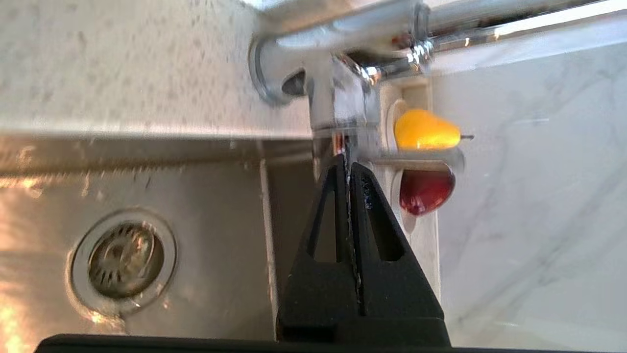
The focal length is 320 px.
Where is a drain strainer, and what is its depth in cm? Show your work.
Position in the image: (125, 256)
Endpoints: (84, 236), (163, 288)
Size in the image = sqrt((163 - 84)^2 + (288 - 236)^2) = 95 px
Actual size ≈ 11.1 cm
Distance from the camera = focal length * actual size / size in the image = 320 * 11.1 / 95 = 37.4 cm
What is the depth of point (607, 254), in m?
0.449
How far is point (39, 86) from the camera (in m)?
0.124
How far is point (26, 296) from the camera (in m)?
0.276
